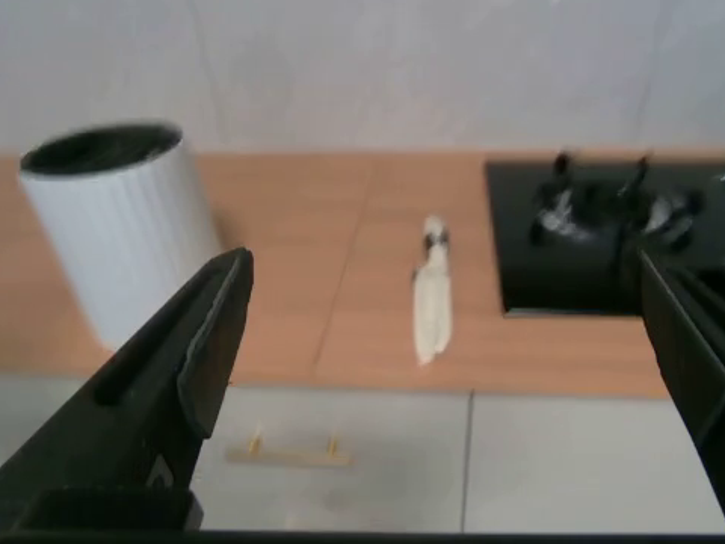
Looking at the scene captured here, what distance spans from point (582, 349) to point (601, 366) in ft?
0.083

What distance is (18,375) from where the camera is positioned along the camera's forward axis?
0.540m

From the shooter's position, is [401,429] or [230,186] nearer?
[401,429]

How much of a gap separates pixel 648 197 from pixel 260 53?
69.3 cm

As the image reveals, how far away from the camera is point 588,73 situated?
32.44 inches

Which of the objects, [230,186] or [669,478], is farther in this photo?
[230,186]

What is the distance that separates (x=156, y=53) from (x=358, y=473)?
81.5cm

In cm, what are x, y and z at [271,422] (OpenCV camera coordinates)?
(-9.9, 16.6, 55.4)

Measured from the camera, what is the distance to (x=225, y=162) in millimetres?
946

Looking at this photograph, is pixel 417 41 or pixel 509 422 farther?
pixel 417 41

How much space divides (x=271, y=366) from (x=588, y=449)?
0.354 m

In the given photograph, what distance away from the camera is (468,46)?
0.832m

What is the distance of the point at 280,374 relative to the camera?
499mm

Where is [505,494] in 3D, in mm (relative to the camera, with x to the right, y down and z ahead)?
(180, 280, 605)

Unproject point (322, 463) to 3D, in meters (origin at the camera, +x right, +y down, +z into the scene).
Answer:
(-0.045, 0.223, 0.581)

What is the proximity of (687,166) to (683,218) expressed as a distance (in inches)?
8.81

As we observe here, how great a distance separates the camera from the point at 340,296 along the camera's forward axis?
1.932ft

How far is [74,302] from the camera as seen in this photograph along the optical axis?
0.622 meters

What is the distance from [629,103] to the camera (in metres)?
0.844

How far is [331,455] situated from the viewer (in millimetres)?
573

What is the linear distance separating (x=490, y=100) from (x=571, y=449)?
2.028ft
